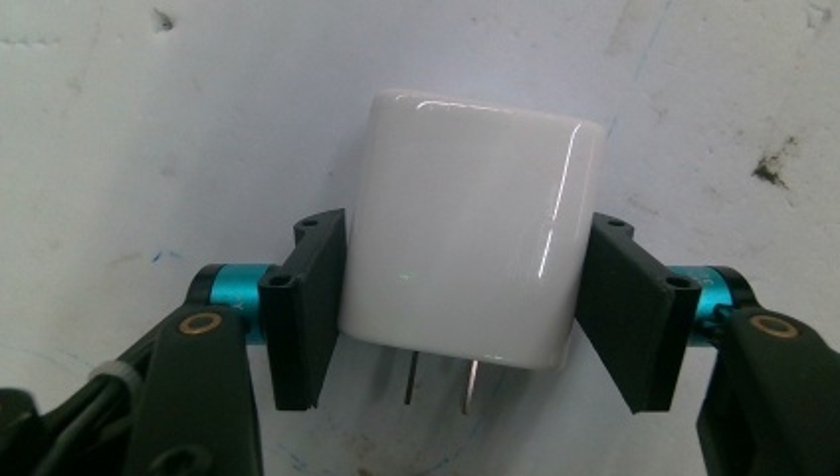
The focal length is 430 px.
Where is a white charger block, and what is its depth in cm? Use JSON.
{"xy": [474, 217], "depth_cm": 7.7}
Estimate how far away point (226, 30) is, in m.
0.107
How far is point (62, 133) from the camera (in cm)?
10.8
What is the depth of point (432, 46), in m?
0.106
